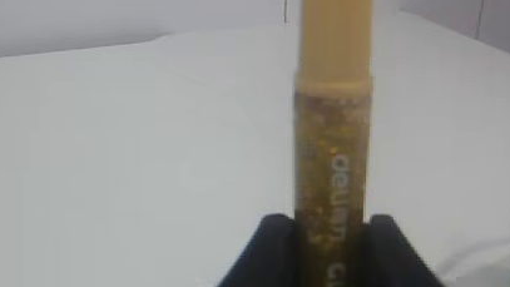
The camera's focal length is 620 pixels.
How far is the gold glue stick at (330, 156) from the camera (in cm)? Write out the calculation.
Real span ~ 1.2 cm
Endpoints: (295, 155), (367, 158)
Span in the image = sqrt((367 - 295)**2 + (158 - 155)**2) = 72 px
Depth = focal length * real span / span in the image = 620 * 1.2 / 72 = 10.3 cm
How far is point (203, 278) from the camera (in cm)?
38.7
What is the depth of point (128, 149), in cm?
53.4
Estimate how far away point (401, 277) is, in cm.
9.2
